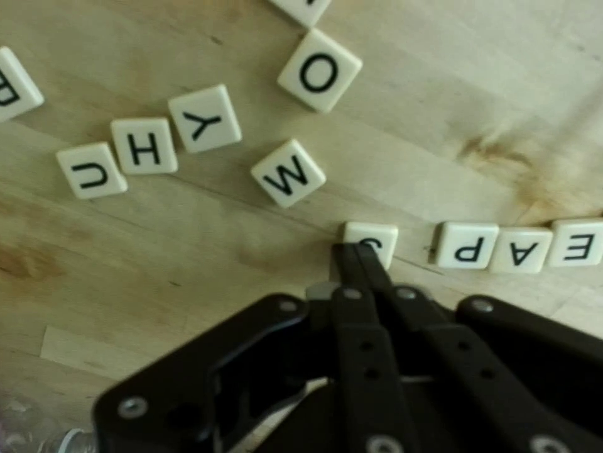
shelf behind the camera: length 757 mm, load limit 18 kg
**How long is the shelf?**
The shelf is 757 mm long.

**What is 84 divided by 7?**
It's 12.

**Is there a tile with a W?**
Yes, there is.

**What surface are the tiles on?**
A light wooden surface.

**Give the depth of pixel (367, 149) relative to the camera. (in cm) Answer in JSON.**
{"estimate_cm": 15.4}

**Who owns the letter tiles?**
Can't tell from the photo.

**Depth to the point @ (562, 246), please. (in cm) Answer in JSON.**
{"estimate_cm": 17.1}

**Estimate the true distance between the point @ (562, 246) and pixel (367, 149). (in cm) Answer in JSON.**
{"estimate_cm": 7.9}

